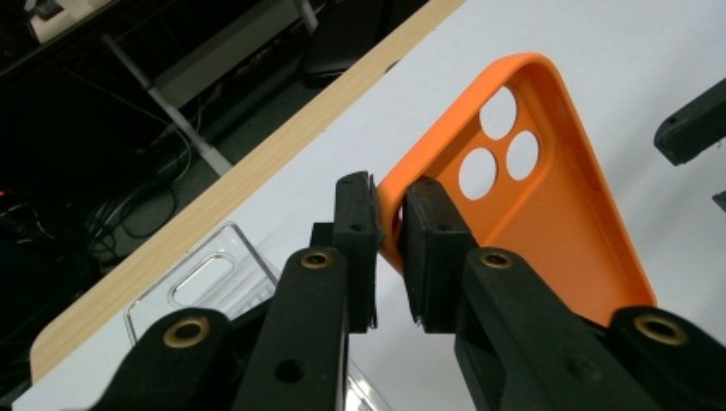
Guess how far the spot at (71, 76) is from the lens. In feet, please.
approx. 4.6 feet
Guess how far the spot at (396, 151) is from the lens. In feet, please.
approx. 1.2 feet
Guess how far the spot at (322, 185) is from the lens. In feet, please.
approx. 1.2 feet
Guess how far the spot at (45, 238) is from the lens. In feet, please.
approx. 4.7 feet
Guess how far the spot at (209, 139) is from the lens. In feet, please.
approx. 5.8 feet
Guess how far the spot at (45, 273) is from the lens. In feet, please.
approx. 4.0 feet
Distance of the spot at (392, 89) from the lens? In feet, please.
approx. 1.4 feet
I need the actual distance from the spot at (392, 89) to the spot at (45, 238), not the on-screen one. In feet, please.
approx. 5.4 feet
